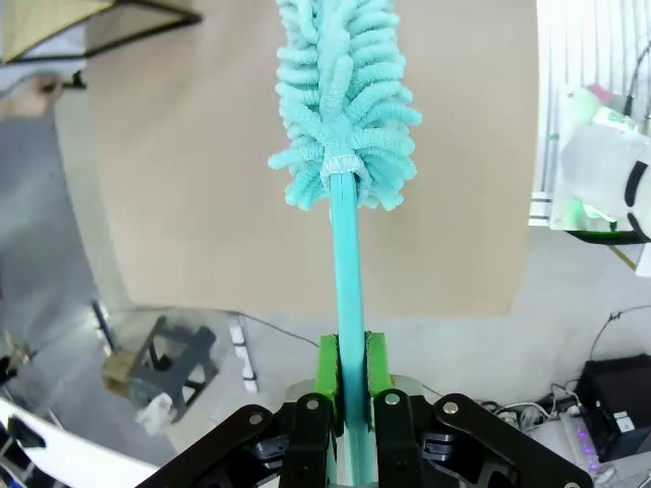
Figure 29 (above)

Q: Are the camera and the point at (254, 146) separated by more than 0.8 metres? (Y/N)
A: N
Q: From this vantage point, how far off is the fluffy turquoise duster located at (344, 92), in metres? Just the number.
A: 0.126
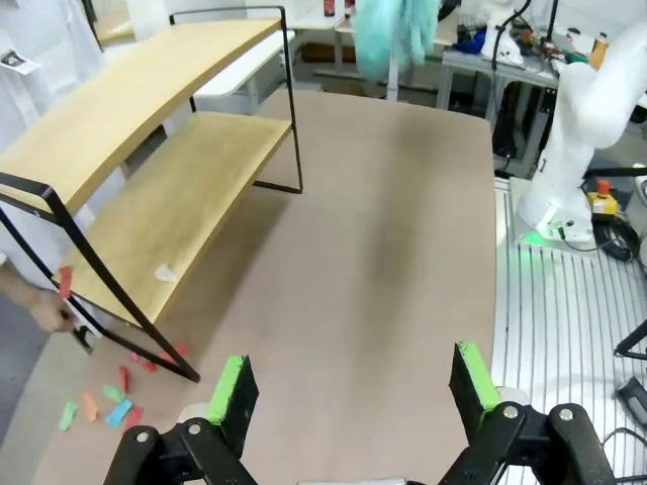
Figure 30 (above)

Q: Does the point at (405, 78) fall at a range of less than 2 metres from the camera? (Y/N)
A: N
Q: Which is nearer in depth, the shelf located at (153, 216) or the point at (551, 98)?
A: shelf located at (153, 216)
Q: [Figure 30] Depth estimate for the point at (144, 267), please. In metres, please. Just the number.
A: 0.405
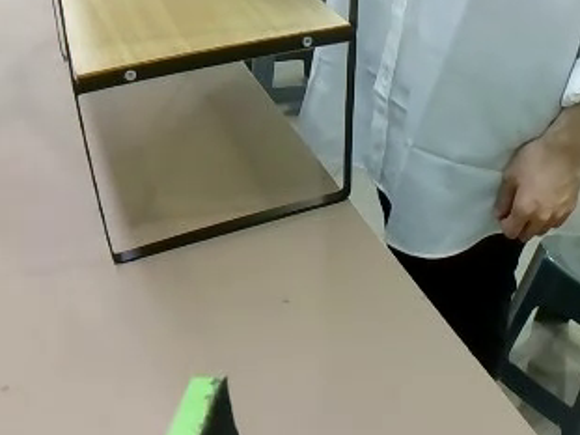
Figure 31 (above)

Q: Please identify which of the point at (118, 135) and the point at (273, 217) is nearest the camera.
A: point at (273, 217)
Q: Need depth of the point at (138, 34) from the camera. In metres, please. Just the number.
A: 0.478
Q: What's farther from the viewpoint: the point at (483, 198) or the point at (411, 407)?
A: point at (483, 198)
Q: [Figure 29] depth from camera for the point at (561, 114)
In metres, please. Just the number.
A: 0.467
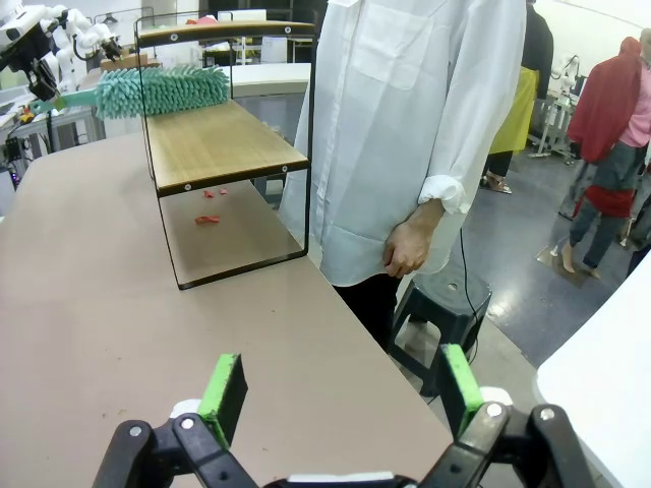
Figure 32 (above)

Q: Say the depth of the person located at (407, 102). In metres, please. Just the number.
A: 0.574
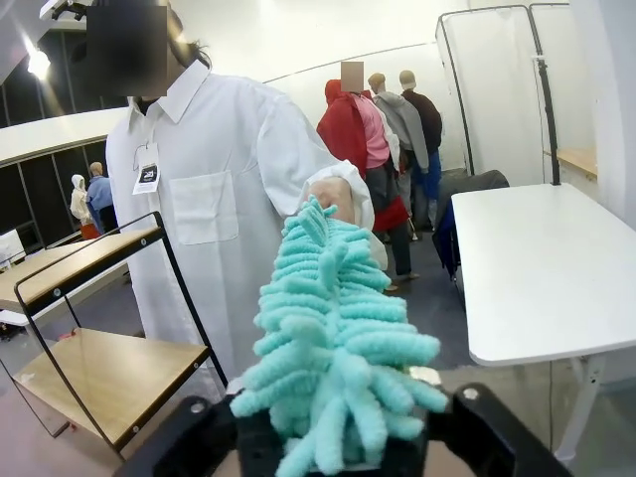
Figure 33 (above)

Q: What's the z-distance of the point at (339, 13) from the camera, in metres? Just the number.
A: 5.079
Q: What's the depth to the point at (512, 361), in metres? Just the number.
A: 0.521
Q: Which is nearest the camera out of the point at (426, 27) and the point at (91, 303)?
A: point at (91, 303)
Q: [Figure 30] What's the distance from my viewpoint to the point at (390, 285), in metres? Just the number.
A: 0.571
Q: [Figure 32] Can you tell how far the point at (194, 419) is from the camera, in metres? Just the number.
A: 0.090
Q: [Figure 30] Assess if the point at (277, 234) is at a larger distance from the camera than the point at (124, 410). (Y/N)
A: Y
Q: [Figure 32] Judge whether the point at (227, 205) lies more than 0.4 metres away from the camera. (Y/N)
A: Y
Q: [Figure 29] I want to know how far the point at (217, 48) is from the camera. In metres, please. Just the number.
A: 0.379
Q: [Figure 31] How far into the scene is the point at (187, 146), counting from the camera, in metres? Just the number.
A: 0.656
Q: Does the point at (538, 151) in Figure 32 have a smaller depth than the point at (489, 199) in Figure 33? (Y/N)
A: N
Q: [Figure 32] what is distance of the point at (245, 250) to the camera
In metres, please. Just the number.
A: 0.587
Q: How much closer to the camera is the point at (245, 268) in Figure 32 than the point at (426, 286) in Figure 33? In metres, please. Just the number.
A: 2.042
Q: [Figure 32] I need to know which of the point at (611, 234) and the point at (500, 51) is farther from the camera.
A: point at (611, 234)
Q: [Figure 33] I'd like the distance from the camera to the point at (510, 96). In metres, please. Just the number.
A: 3.002
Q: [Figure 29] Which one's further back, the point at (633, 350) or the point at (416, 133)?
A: point at (633, 350)
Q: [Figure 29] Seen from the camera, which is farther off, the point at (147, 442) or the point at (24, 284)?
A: point at (147, 442)
